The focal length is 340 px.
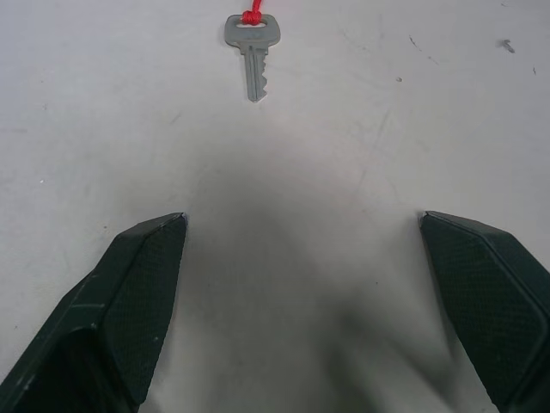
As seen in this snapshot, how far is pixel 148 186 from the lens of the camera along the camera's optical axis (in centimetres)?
10.7

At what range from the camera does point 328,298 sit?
91 millimetres

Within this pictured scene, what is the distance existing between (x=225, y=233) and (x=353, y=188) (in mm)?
43

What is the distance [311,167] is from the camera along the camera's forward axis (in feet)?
0.367

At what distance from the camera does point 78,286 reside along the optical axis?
65 mm

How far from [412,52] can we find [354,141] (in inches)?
2.28

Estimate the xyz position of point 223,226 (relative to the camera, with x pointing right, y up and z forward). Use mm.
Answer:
(-15, -6, 102)

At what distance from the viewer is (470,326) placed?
0.244 feet

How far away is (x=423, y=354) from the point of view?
85mm

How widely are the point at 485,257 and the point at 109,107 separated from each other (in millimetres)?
126

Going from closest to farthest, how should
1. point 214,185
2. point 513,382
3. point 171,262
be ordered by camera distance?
1. point 513,382
2. point 171,262
3. point 214,185

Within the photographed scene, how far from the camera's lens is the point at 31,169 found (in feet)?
0.358

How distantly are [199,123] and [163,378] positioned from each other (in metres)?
0.081

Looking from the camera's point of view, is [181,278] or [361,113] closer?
[181,278]

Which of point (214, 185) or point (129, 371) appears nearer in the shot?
point (129, 371)

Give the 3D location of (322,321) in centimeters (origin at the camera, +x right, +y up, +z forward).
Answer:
(1.2, -3.0, 8.8)

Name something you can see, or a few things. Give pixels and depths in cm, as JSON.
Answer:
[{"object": "key", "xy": [253, 52], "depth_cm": 13.7}]

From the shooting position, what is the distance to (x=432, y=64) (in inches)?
5.31
